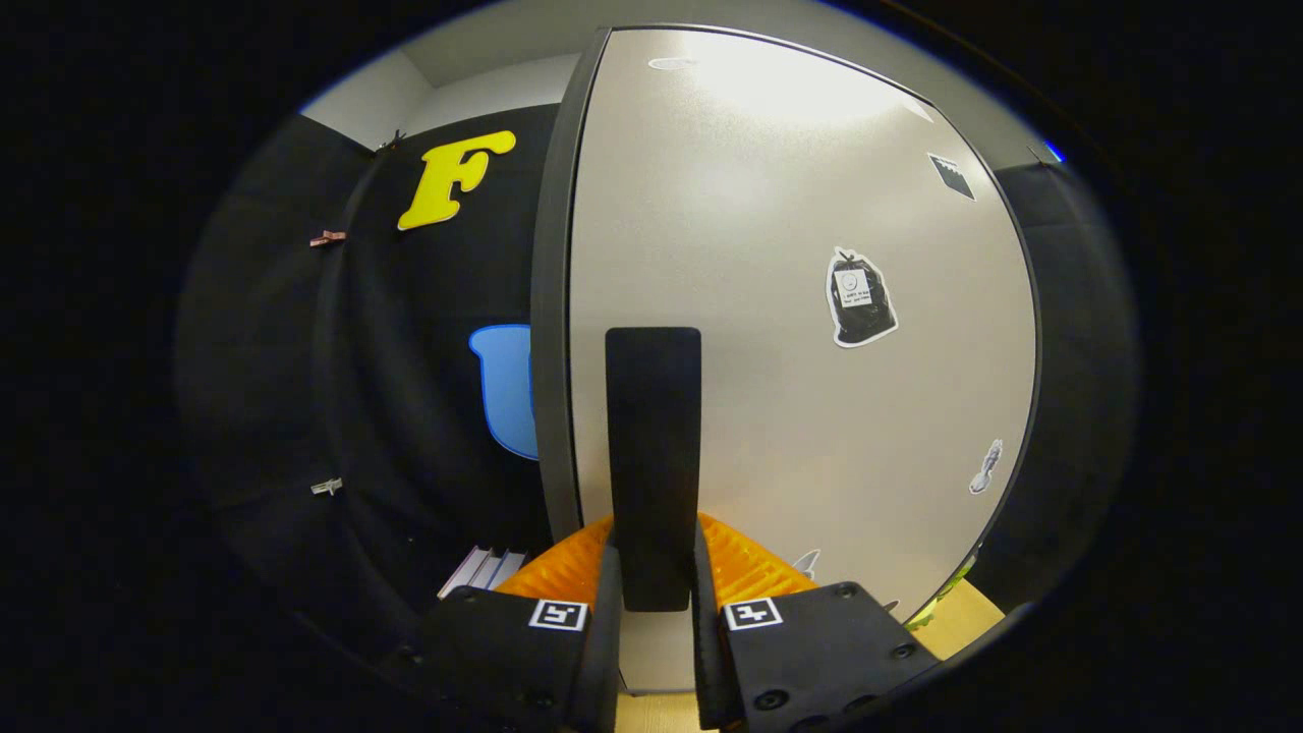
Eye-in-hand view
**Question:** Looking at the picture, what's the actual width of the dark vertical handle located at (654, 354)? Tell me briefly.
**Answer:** 3 centimetres

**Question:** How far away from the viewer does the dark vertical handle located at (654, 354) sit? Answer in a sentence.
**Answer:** I'd say 10 centimetres.

